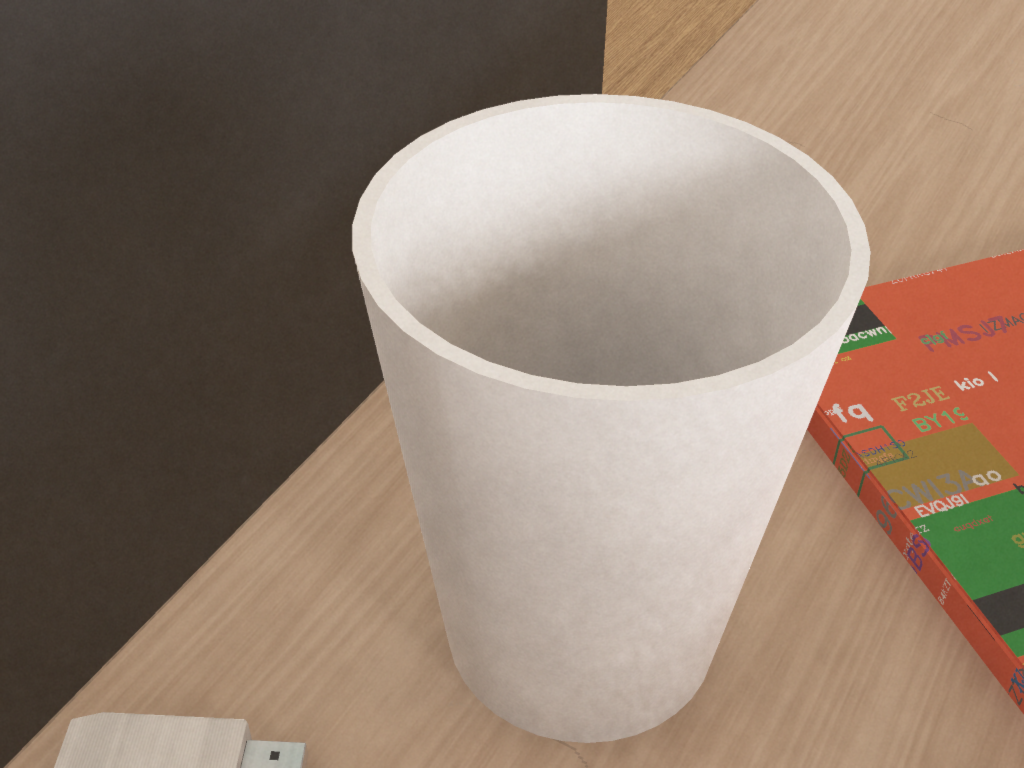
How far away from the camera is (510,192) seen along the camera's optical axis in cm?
24.4

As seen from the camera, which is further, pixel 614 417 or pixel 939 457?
pixel 939 457

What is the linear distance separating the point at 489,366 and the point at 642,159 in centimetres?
7.8

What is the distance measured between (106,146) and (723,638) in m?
0.24

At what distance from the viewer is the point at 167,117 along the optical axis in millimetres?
408

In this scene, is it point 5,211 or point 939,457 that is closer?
point 939,457

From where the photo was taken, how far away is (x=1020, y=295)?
0.35 metres

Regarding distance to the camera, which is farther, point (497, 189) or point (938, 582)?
point (938, 582)

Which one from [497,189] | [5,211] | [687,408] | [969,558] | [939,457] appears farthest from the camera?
[5,211]

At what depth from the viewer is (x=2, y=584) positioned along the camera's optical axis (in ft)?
1.37

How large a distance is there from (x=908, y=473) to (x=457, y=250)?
130 mm

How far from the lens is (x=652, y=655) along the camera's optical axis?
23.7 cm

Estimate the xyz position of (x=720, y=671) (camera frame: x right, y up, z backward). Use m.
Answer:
(0.045, -0.062, -0.274)

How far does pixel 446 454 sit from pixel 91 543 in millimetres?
287

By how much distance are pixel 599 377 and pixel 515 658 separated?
65 mm

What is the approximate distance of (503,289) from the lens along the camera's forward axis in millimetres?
256

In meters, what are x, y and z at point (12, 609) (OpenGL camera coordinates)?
(-0.167, -0.075, -0.426)

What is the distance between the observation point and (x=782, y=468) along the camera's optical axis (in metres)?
0.21

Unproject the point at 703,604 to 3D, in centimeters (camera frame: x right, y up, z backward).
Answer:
(3.5, -4.0, -23.1)

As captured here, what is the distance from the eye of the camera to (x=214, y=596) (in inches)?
11.32

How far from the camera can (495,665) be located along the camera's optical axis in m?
0.25

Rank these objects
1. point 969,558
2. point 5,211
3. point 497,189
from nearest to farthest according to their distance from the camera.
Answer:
point 497,189 < point 969,558 < point 5,211

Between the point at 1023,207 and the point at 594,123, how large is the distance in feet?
0.72
